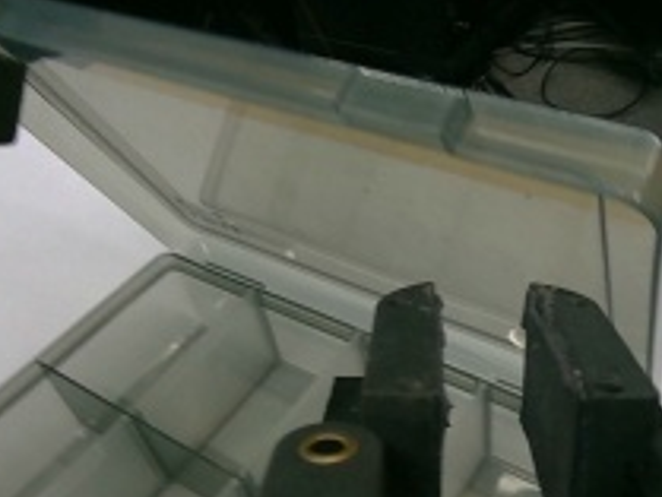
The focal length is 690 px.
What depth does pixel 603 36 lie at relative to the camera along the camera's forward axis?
1.768m

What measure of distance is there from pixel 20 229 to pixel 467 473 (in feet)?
0.946

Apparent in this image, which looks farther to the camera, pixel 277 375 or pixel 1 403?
pixel 277 375

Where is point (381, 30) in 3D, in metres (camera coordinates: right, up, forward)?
(0.117, 0.476, 1.544)

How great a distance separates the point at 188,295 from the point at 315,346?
0.201ft

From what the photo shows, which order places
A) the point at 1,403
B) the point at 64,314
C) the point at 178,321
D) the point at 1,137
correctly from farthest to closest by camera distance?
the point at 64,314
the point at 178,321
the point at 1,403
the point at 1,137

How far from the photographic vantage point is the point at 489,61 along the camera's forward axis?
174.1cm

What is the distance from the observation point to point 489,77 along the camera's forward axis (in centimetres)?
170.5

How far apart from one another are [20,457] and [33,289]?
118 mm

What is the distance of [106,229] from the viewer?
1.260 ft

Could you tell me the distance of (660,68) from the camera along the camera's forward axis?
160.9 cm

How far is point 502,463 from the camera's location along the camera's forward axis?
0.710 ft

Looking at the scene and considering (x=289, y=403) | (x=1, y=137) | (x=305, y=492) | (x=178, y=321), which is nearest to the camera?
(x=305, y=492)

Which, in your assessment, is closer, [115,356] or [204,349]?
[204,349]

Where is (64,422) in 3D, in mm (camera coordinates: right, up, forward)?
(-98, -66, 268)

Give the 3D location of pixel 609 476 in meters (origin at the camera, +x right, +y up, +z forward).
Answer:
(0.029, -0.023, 0.066)

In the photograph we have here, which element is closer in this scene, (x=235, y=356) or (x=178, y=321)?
(x=235, y=356)

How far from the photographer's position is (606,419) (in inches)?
2.57

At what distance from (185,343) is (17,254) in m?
0.169

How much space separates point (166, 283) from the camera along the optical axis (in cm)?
28.7

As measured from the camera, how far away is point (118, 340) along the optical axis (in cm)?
27.7

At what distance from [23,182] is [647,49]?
1.655 meters

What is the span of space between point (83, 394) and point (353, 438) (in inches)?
7.75
